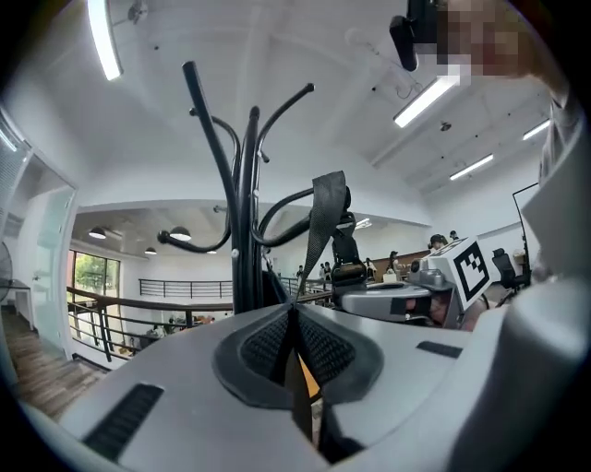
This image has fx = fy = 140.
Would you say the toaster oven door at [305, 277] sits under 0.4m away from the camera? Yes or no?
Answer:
I don't see any toaster oven door in this image.
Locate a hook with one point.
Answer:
[295, 229]
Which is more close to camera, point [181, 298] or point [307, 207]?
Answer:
Point [307, 207].
